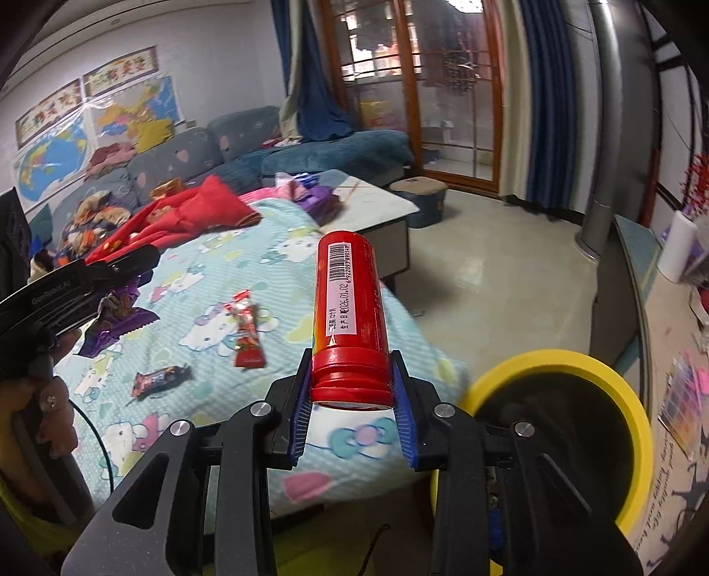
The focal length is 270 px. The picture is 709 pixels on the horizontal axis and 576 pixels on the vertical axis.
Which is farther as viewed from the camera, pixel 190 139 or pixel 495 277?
pixel 190 139

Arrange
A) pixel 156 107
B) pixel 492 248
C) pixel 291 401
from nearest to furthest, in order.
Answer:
pixel 291 401
pixel 492 248
pixel 156 107

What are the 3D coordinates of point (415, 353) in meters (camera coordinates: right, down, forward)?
(0.057, 0.056, 0.237)

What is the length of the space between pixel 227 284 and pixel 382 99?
2521 mm

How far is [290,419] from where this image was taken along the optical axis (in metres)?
0.073

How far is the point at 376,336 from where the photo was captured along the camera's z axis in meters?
0.110

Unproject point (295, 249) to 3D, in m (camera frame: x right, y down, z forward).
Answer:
(-0.087, -0.065, 0.411)

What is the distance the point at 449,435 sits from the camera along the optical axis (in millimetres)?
64

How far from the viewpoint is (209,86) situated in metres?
2.096

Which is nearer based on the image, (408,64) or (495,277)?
(495,277)

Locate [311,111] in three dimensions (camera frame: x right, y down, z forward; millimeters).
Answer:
(-378, -1678, 2118)

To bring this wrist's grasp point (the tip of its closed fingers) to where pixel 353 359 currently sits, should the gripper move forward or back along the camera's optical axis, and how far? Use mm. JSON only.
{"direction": "back", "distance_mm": 31}

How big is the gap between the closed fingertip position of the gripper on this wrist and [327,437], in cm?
8.7

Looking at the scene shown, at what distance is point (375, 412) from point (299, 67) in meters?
2.779

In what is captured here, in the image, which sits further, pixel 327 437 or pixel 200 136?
pixel 200 136

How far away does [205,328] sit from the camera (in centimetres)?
29.9

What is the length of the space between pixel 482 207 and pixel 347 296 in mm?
1959

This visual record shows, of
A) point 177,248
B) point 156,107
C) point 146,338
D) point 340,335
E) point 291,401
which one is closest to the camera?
point 291,401

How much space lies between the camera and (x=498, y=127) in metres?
1.560

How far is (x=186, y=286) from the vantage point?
1.254 feet

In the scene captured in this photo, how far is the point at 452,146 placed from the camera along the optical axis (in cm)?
200.4

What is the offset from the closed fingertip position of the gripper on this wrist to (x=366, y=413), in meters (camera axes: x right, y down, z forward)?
(0.010, 0.054, 0.059)

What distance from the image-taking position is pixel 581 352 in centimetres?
74.0

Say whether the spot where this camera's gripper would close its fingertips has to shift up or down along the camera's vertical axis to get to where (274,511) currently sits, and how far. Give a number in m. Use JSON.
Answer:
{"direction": "down", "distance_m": 0.129}

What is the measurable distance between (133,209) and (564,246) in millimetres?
3250

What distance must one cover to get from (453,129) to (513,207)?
2.760ft

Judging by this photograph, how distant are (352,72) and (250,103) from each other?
4.423 feet
